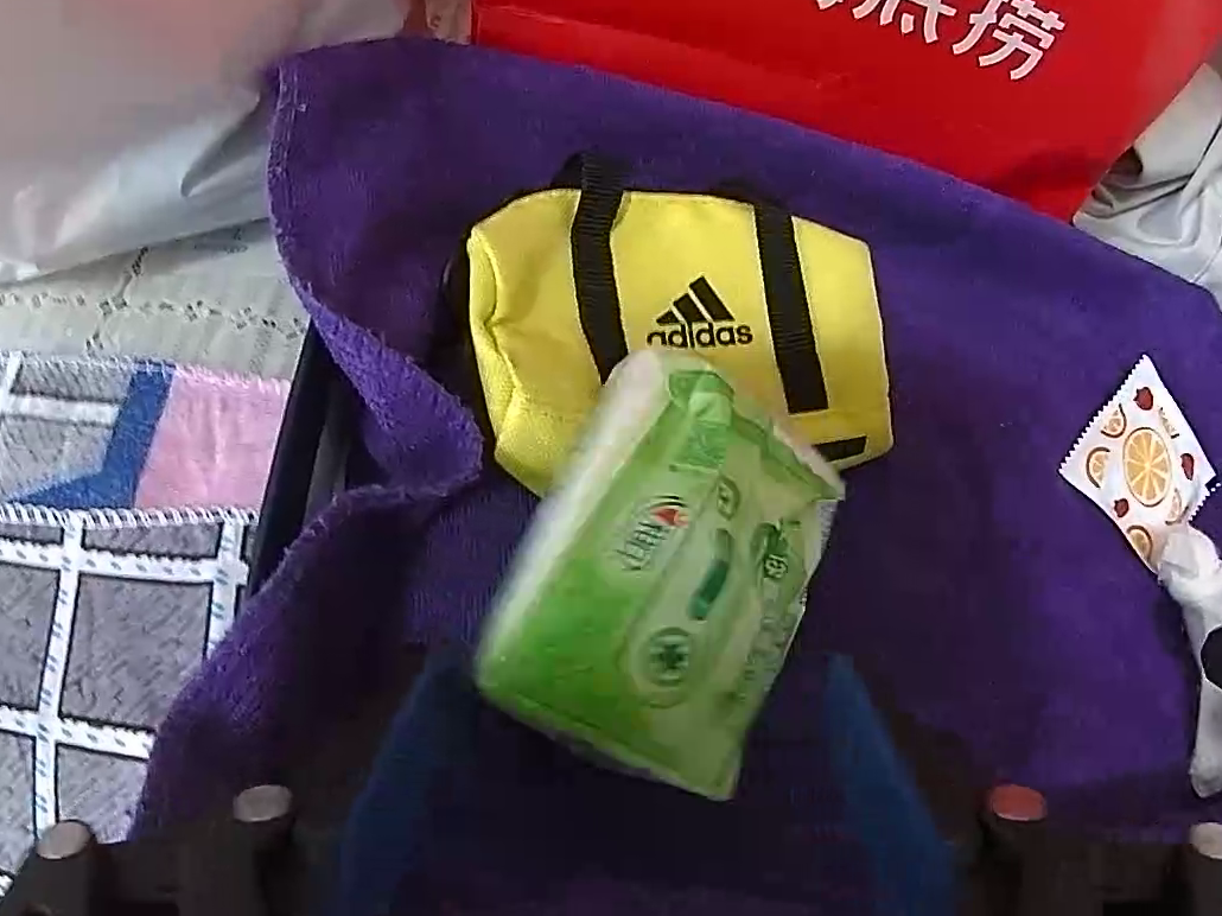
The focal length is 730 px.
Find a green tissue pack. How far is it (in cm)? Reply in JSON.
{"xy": [663, 586], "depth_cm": 11.9}
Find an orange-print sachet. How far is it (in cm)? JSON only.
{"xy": [1138, 468], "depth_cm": 21.1}
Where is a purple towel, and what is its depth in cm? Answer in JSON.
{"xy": [1007, 551], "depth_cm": 19.0}
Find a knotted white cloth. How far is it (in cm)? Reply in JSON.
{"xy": [1203, 598], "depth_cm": 18.8}
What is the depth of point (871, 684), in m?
0.10
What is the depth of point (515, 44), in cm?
17.9
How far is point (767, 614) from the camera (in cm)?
12.9
